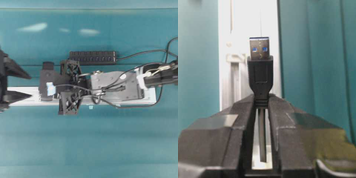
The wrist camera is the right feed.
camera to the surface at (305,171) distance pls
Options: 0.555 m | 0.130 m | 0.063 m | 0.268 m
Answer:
0.063 m
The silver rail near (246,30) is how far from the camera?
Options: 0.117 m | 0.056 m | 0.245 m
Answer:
0.245 m
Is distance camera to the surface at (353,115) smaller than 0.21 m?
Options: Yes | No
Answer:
No
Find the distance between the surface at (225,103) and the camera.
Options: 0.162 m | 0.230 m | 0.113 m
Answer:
0.230 m
